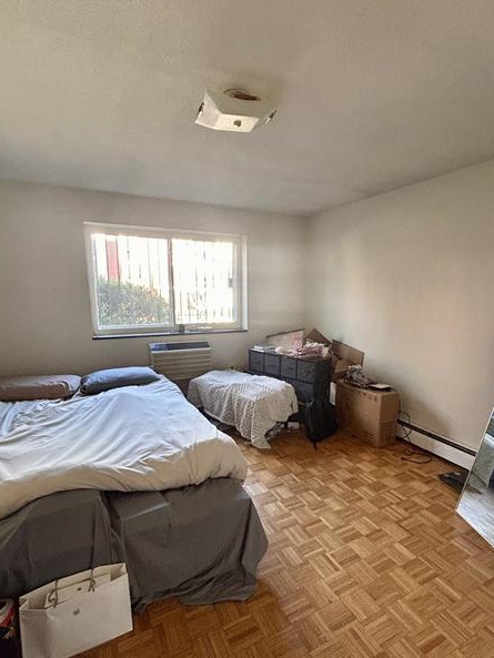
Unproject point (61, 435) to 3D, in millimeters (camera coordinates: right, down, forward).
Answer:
(-1071, 633, 2038)

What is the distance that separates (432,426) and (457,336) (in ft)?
2.70

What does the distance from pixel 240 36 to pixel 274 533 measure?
2.40 metres

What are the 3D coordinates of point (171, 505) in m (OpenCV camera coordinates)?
(-0.34, 0.83, 1.56)

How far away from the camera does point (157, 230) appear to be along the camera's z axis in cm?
387

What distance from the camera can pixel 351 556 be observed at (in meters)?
1.78

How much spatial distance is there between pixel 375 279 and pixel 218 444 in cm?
251

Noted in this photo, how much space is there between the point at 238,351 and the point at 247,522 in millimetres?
2753

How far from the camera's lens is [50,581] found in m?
1.34

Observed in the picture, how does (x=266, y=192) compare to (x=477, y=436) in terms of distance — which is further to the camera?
(x=266, y=192)

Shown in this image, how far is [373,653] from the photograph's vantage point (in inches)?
49.9

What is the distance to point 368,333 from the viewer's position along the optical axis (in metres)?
3.58

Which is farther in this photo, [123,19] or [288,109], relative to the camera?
[288,109]

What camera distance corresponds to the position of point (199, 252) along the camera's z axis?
413 centimetres

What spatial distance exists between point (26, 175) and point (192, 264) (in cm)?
165

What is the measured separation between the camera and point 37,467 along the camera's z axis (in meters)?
1.58

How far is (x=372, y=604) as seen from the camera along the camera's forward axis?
4.86ft

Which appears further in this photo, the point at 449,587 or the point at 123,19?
the point at 449,587

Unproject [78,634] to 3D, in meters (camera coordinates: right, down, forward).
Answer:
(-0.65, 1.19, 1.29)

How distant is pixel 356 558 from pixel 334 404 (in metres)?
1.83

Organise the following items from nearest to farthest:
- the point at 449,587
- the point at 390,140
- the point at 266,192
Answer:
the point at 449,587, the point at 390,140, the point at 266,192

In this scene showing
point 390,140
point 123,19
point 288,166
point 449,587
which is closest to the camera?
point 123,19

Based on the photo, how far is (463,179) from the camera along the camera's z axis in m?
2.63
